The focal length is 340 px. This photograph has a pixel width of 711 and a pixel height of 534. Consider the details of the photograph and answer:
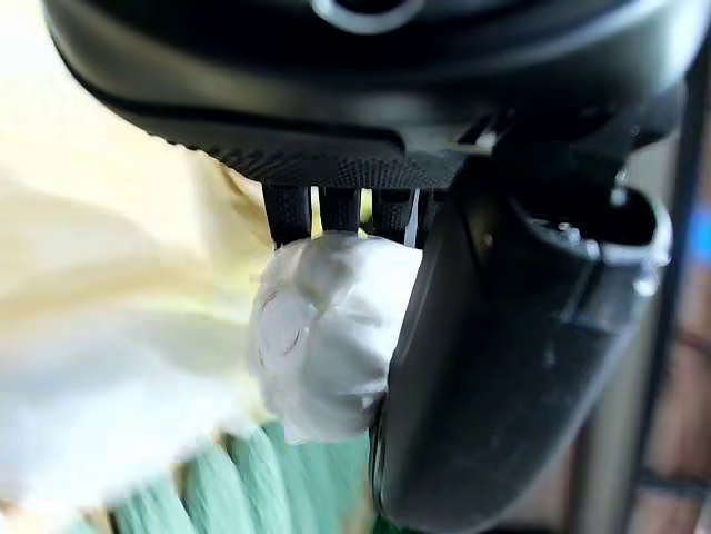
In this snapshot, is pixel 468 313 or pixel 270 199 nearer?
pixel 468 313

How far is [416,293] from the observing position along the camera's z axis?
6.5 cm

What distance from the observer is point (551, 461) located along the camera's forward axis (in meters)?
0.06

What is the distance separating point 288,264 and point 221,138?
6.2 cm

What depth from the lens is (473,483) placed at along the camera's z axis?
6.8cm

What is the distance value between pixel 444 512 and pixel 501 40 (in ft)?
0.29

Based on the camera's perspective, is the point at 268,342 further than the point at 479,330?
Yes

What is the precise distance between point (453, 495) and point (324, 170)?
76mm

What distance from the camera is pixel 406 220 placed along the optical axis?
13.6 centimetres

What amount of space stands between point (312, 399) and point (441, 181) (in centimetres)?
6.9

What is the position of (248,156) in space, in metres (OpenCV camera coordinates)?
(-0.026, -0.026, 0.069)

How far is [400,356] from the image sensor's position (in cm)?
7.3

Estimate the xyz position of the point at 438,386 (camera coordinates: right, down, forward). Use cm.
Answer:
(1.2, 1.9, 6.1)

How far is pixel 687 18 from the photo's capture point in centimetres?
4.1

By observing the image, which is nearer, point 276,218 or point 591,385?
point 591,385

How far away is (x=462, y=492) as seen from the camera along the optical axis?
2.76 inches

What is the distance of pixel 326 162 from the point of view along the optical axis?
0.07 meters
